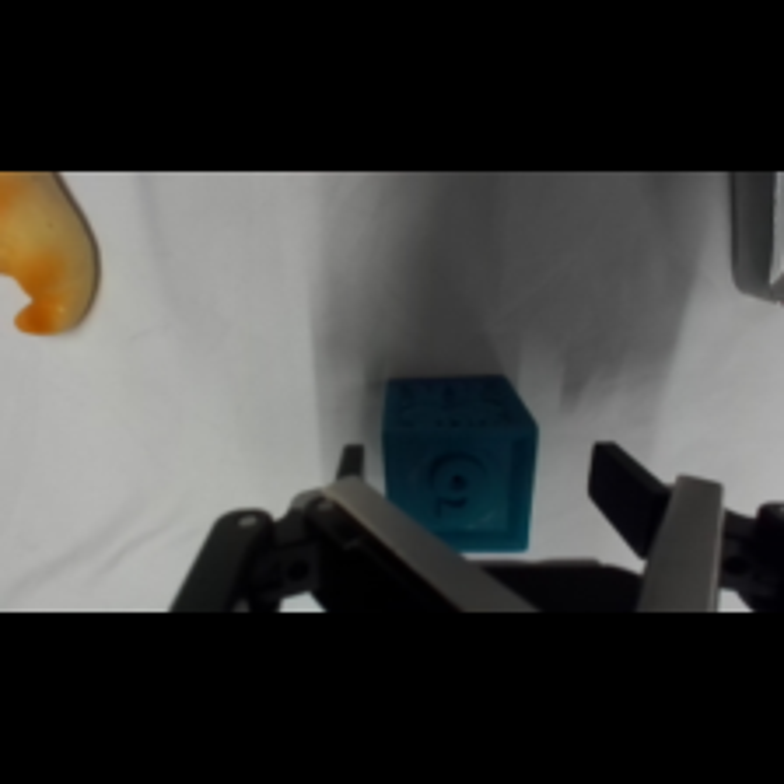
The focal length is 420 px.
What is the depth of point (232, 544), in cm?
9.2
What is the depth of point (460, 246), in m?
0.17
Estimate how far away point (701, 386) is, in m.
0.19
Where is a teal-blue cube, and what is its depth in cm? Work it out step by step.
Pixel: (460, 453)
Endpoints: (386, 465), (533, 465)
Span in the image = 533 - 386 = 147 px
Actual span ≈ 5.4 cm
Distance = focal length * actual span / span in the image = 420 * 5.4 / 147 = 15.4 cm
